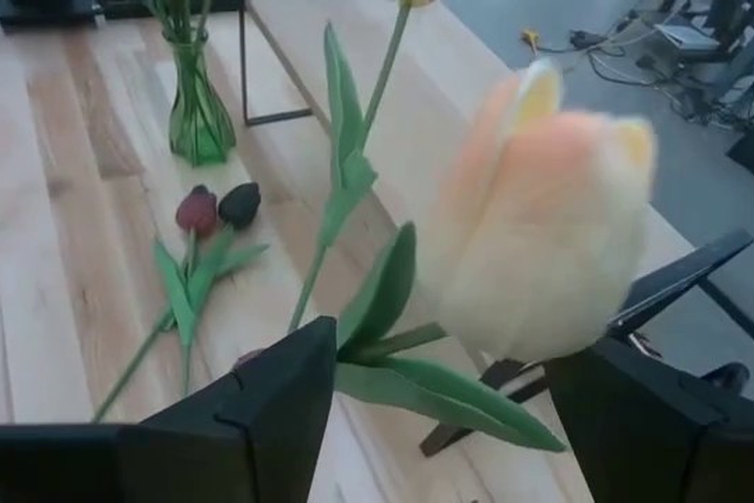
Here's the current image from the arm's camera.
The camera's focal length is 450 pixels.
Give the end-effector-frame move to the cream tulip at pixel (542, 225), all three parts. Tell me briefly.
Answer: About 0.5 in right, 1.4 in up and 1.1 in back.
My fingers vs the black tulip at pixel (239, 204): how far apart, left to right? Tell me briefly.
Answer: Probably 6.1 in left.
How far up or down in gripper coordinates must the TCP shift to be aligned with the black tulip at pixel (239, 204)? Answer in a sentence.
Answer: The TCP, moving up or down in the tool frame to center on the black tulip at pixel (239, 204), needs to go 1.9 in down.
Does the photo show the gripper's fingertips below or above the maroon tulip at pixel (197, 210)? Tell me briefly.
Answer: The gripper's fingertips appear below the maroon tulip at pixel (197, 210) in the photo.
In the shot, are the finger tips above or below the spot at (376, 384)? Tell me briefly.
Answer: In the shot, the finger tips are above the spot at (376, 384).
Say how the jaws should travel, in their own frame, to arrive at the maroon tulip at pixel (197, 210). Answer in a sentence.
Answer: In gripper coordinates, the offset from the fingertips to the maroon tulip at pixel (197, 210) is 7.4 in left, 1.9 in down and 11.5 in forward.
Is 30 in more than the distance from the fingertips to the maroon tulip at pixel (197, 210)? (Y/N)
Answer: Y
